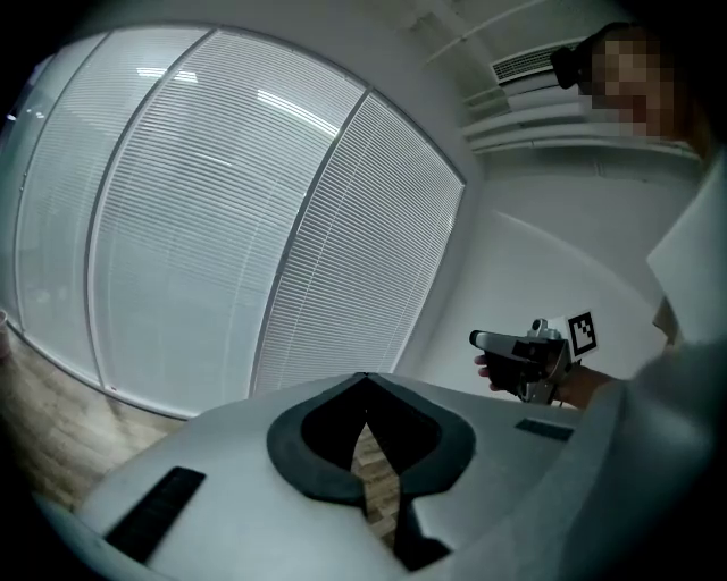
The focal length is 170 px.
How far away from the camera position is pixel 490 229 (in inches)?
48.70

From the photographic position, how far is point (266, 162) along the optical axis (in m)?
0.639

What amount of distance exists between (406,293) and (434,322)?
0.478 m

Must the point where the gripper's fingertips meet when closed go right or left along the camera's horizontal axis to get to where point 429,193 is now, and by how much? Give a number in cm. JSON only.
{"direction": "right", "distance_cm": 47.6}

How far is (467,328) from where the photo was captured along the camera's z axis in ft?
4.197

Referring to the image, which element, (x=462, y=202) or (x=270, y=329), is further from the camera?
(x=462, y=202)

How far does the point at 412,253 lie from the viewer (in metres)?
1.180

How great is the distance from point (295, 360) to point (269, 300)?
16.56 inches

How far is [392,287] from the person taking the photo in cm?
117.5

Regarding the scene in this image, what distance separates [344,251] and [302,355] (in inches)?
27.03

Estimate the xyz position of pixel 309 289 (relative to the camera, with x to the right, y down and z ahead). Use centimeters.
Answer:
(-29.8, -0.4, 91.5)

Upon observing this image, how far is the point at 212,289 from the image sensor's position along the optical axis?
676mm

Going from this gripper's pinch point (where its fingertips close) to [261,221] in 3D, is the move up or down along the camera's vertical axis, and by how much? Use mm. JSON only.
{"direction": "up", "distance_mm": 383}

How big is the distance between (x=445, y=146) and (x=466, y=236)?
78.5 cm

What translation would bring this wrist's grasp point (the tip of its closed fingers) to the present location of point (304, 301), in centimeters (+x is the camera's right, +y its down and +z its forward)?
(-33.4, 0.5, 80.9)

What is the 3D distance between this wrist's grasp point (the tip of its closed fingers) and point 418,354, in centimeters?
157.3

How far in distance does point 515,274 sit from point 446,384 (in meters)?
1.058

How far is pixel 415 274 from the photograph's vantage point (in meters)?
1.240

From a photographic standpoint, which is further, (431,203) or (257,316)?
(431,203)

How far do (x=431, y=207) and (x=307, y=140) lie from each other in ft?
3.030

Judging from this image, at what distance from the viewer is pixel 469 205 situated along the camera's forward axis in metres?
1.311

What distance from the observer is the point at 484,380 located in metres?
1.084

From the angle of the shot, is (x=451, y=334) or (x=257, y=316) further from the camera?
(x=451, y=334)

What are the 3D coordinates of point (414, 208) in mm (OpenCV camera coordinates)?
(344, -568, 1086)

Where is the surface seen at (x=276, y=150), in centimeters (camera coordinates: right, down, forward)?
(-42.2, -68.1, 63.8)
